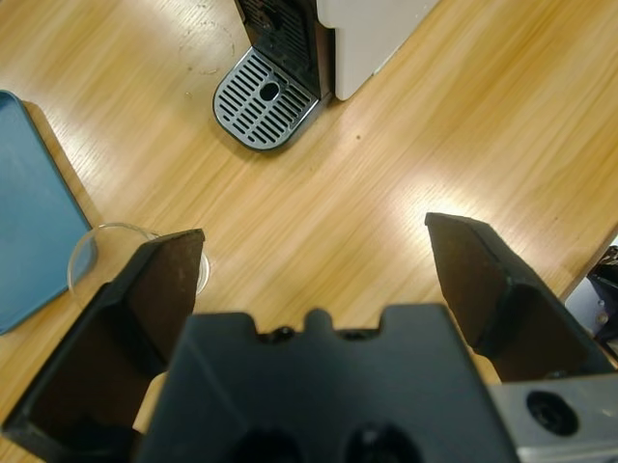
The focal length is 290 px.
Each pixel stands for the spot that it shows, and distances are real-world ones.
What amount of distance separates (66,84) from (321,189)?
0.30m

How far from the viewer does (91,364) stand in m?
0.07

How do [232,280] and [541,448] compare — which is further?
[232,280]

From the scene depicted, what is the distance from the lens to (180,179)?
29.0cm

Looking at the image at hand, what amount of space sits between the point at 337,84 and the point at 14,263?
14.82 inches

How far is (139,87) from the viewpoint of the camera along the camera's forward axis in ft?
0.97

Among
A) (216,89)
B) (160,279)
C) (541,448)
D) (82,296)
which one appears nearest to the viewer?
(541,448)

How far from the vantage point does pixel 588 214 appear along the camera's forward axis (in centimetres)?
26.3

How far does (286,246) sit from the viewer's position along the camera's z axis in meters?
0.28

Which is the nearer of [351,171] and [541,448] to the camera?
[541,448]

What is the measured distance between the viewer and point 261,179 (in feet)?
0.94

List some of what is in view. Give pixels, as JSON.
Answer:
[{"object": "glass", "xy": [90, 253]}]

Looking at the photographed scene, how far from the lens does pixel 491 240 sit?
0.285 ft

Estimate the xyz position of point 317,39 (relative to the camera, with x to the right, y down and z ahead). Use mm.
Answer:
(1, -139, 187)

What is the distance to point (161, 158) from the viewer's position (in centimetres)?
29.2

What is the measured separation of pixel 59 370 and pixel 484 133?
33.3 cm

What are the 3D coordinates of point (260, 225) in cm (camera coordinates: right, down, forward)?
(-5.5, -2.5, 28.3)

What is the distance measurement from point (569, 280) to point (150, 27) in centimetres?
48.9
